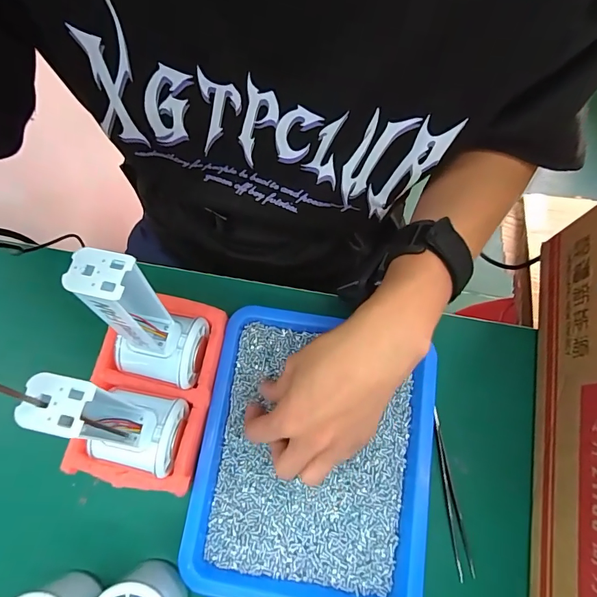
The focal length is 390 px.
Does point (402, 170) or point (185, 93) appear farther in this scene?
point (402, 170)

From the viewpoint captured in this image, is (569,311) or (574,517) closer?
(574,517)

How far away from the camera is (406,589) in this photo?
0.892ft

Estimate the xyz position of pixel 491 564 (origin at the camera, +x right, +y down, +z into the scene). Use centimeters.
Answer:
(15.6, 21.8, 31.9)

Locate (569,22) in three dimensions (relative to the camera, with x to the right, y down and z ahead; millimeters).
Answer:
(133, -136, 217)

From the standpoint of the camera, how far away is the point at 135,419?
254 mm

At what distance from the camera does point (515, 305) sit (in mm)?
628

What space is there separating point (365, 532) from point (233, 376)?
0.159 m

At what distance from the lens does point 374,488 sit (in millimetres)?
302

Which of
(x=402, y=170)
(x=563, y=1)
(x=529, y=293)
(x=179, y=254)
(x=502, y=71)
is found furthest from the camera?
(x=529, y=293)

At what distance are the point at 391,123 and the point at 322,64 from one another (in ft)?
0.233

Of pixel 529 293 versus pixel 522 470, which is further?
pixel 529 293

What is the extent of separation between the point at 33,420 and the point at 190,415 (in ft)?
0.431

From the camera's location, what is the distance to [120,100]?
0.272 metres

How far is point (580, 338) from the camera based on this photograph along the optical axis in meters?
0.306

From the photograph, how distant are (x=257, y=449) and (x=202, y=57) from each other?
27.8cm

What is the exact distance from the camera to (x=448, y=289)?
10.82 inches

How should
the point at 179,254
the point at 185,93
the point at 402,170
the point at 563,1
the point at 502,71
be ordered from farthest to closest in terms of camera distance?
the point at 179,254 > the point at 402,170 > the point at 185,93 > the point at 502,71 > the point at 563,1

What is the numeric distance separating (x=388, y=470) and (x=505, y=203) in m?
0.225

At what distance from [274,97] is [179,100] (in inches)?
2.58

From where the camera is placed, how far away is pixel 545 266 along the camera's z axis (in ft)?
1.222

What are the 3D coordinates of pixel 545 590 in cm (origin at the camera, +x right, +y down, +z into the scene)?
(17.2, 20.7, 27.7)

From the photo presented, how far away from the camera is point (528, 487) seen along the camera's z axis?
1.055 ft
